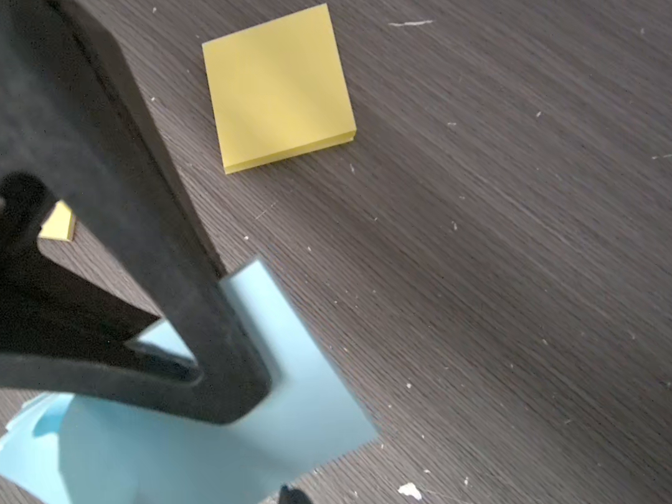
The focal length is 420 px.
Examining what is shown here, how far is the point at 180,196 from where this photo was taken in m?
0.073

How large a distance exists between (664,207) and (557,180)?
0.047m

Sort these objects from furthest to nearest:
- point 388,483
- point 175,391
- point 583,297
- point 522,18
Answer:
point 522,18 → point 583,297 → point 388,483 → point 175,391

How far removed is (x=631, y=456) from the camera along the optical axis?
0.239m

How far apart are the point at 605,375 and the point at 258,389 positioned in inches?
8.39

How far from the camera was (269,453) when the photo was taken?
0.323 feet

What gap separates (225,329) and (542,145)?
229 mm

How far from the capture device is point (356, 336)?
0.238 meters

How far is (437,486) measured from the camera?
0.230m

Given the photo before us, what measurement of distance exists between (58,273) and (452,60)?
0.788 feet

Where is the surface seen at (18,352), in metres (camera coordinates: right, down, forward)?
(-0.058, 0.017, 0.064)

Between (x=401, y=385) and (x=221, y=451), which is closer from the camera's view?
(x=221, y=451)

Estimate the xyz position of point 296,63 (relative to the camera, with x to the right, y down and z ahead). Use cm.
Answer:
(-2.5, -10.0, 24.7)

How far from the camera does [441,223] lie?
25.0cm

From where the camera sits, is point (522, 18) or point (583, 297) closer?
point (583, 297)

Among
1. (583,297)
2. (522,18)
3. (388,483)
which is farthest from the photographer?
(522,18)

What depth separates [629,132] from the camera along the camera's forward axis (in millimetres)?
263

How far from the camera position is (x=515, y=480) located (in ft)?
0.765

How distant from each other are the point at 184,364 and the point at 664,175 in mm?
263

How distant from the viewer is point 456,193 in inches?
9.96

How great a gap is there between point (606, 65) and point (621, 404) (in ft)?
0.525

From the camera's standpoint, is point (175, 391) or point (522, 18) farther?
point (522, 18)

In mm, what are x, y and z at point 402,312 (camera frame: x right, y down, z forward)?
(32, 31, 241)
